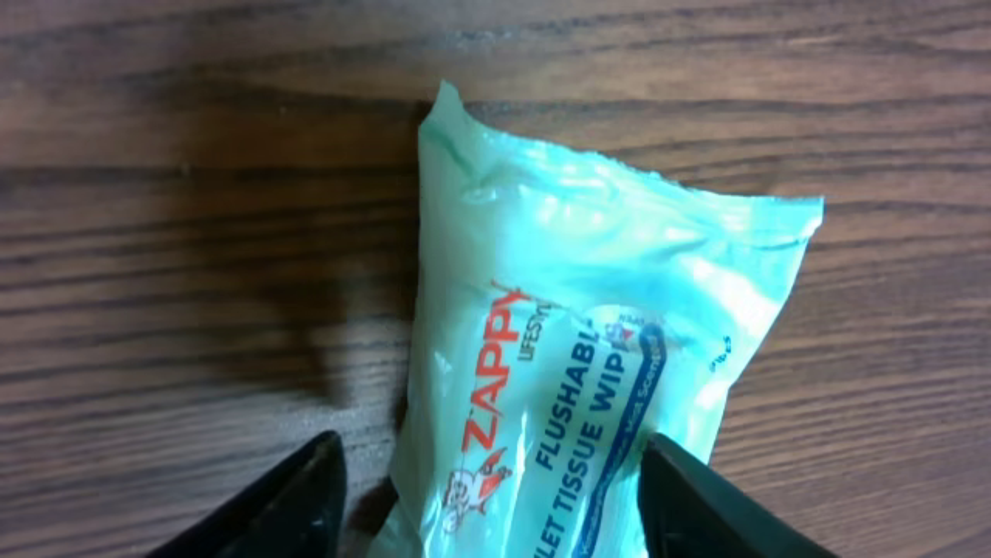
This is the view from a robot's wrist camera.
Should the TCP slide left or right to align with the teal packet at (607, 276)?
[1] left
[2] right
[2] right
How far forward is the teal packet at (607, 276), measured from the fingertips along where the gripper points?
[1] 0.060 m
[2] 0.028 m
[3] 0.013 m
[3] 0.013 m
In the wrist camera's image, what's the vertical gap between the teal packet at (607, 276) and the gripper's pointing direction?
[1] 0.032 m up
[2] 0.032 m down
[1] 0.032 m up
